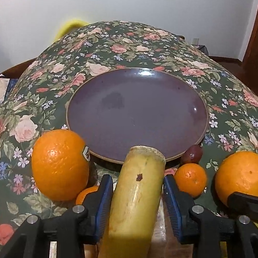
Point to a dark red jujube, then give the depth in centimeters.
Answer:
(193, 153), 14.8 centimeters

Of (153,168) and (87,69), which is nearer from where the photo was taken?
(153,168)

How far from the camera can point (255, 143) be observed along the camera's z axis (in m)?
0.187

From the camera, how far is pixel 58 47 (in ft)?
1.635

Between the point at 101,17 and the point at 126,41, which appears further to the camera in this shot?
the point at 101,17

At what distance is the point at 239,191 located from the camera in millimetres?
107

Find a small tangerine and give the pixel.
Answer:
(190,179)

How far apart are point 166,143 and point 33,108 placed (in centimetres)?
21.6

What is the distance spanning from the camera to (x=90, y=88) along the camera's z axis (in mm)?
247

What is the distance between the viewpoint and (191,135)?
183 mm

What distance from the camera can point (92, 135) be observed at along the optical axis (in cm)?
18.9

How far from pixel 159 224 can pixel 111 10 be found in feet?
4.973

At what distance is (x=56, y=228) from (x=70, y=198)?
0.209 ft

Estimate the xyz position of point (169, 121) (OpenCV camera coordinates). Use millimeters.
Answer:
(56, -10, 212)

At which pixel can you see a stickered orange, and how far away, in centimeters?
(59, 164), 11.4 centimeters

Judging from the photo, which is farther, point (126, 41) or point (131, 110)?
point (126, 41)

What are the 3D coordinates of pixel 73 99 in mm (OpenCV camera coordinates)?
(-83, -45, 223)

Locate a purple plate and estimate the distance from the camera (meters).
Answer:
(139,106), 0.231 meters

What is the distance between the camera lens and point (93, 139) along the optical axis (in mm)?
181

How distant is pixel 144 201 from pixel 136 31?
598 millimetres

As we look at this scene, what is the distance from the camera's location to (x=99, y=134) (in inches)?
7.63
